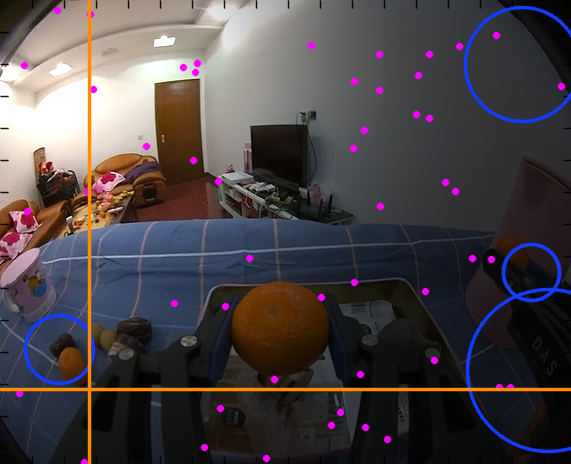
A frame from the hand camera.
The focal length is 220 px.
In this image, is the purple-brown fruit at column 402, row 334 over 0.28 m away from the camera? nope
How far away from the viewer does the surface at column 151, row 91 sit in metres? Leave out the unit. 2.769
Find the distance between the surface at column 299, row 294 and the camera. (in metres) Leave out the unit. 0.097
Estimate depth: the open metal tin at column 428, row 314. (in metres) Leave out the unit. 0.155
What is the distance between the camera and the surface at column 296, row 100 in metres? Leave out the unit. 1.470
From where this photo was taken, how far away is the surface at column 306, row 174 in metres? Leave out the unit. 1.466
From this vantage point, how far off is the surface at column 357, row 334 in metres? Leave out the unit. 0.080
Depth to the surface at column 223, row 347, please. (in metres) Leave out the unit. 0.080
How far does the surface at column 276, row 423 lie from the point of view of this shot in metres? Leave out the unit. 0.125
